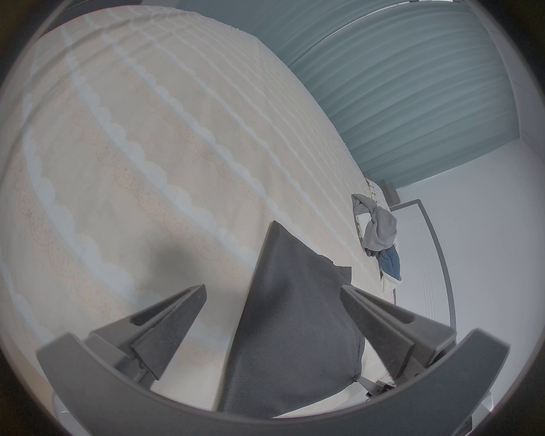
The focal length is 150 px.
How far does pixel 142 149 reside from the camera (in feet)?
0.31

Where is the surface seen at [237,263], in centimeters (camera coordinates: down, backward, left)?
(4.2, -13.1, 3.2)

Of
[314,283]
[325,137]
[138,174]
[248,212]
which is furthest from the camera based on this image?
[325,137]

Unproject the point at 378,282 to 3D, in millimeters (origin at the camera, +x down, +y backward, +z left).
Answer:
(287, -536, -477)

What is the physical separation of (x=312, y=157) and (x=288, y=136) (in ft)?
0.29

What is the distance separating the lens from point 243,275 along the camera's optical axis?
132 millimetres

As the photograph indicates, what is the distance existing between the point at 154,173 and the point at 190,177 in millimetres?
32

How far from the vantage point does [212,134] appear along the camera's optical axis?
0.15 meters

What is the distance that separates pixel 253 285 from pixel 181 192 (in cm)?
10.5

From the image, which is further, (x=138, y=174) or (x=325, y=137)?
(x=325, y=137)

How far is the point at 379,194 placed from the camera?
1069mm

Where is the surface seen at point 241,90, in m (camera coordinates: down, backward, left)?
(-0.246, -0.223, 0.058)

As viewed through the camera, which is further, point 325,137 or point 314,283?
point 325,137

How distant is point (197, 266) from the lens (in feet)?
0.35

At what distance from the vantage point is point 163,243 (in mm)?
93

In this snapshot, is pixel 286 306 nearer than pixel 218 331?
No

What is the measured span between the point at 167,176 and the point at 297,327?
19.9cm

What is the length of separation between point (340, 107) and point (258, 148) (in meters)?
1.39

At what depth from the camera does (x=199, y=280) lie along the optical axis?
0.340 ft

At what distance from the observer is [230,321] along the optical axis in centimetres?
10.7

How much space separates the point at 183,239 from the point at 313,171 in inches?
11.82

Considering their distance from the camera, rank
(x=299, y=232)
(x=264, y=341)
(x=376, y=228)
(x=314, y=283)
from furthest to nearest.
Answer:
(x=376, y=228), (x=299, y=232), (x=314, y=283), (x=264, y=341)

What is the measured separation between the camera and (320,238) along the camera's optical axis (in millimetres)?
253
